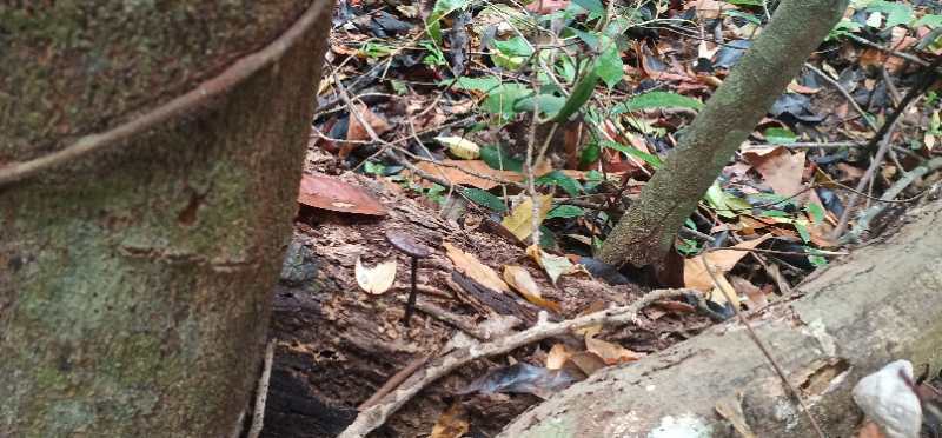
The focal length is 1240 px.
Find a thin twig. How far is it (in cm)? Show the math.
Position in the image: (864, 181)
Endpoints: (833, 238), (901, 108)
Apparent size = √((901 − 833)² + (238 − 108)²) = 147 px
Real size ≈ 17.6 cm
Distance from the camera = focal length × real size / apparent size = 1240 × 17.6 / 147 = 148.5 cm
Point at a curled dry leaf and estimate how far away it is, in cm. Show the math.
Position in the image: (465, 176)
Endpoints: (404, 171), (522, 179)
Apparent size = √((522 − 404)² + (179 − 171)²) = 118 px
Real size ≈ 12.6 cm
Distance from the camera = focal length × real size / apparent size = 1240 × 12.6 / 118 = 132.4 cm
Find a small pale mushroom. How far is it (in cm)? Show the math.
Position in the image: (412, 254)
Endpoints: (406, 234), (408, 325)
Apparent size = √((408 − 406)² + (325 − 234)²) = 91 px
Real size ≈ 6.6 cm
Distance from the camera = focal length × real size / apparent size = 1240 × 6.6 / 91 = 89.9 cm
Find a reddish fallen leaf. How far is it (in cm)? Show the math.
Position in the image: (337, 196)
Endpoints: (300, 186), (385, 208)
Apparent size = √((385 − 300)² + (208 − 186)²) = 88 px
Real size ≈ 7.1 cm
Distance from the camera = focal length × real size / apparent size = 1240 × 7.1 / 88 = 100.0 cm
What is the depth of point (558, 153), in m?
1.355
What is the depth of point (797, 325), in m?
0.896
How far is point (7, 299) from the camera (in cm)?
73.1
